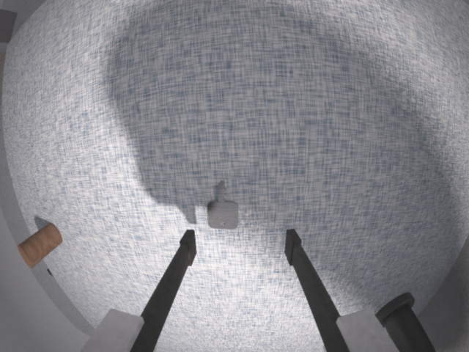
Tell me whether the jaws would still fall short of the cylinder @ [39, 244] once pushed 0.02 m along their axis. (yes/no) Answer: No
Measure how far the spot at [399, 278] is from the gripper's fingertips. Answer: 0.275 m
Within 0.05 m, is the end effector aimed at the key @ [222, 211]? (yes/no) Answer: Yes
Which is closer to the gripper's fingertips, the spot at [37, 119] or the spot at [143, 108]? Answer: The spot at [143, 108]
